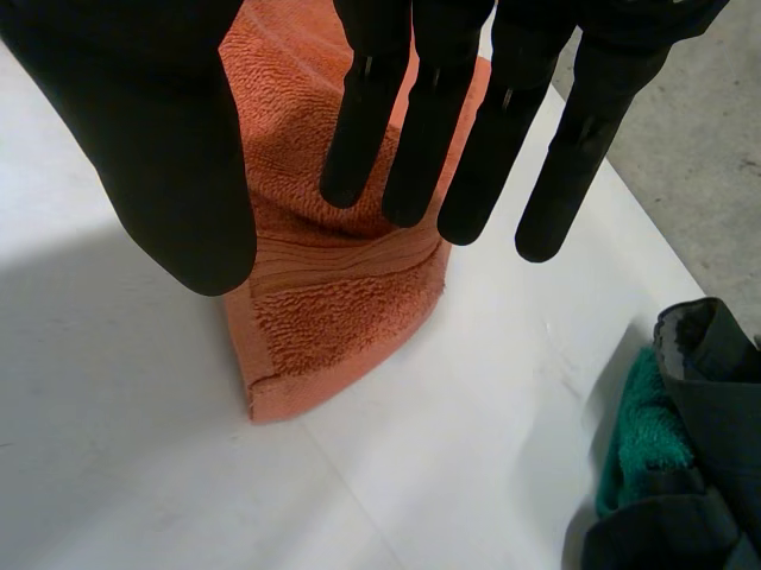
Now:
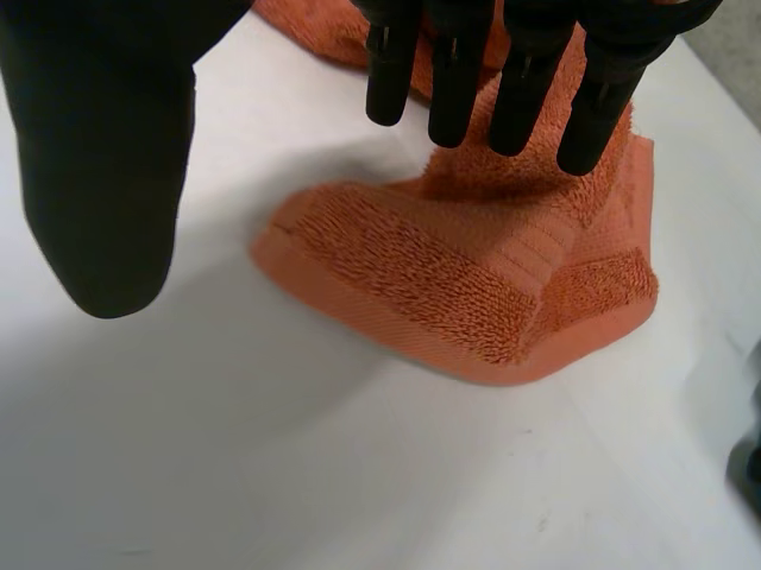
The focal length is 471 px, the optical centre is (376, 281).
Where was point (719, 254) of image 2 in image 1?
[559, 284]
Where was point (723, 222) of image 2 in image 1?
[563, 246]
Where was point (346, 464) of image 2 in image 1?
out of view
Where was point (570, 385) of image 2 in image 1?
[369, 502]
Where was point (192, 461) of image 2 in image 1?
out of view
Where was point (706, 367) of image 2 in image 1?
[543, 426]
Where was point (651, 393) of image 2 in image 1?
[477, 481]
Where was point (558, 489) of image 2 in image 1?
out of view
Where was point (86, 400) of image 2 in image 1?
out of view
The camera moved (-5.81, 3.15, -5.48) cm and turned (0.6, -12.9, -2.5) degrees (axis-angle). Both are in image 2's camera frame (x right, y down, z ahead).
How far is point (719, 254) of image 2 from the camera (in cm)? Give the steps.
In image 1: (559, 284)
Lens distortion: small
With the camera's turn undone = (559, 284) rotated by (-0.6, 12.9, 2.5) degrees = (695, 301)
Parallax in y = 301 - 254 = 47 px
Pixels from centre = 301 - 281 = 20 px
Depth = (focal length * move down - pixels from centre * move ahead) / parallax = (471 * 3.15 - 20 * (-5.48)) / 47 = (1483.65 - (-109.6)) / 47 = 1593.25 / 47 = 33.9 cm
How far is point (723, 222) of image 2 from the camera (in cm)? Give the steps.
In image 1: (563, 246)
Lens distortion: small
With the camera's turn undone = (563, 246) rotated by (-0.6, 12.9, 2.5) degrees = (702, 259)
Parallax in y = 259 - 222 = 37 px
Pixels from centre = 259 - 281 = -22 px
Depth = (focal length * move down - pixels from centre * move ahead) / parallax = (471 * 3.15 - (-22) * (-5.48)) / 37 = (1483.65 - 120.56) / 37 = 1363.09 / 37 = 36.8 cm
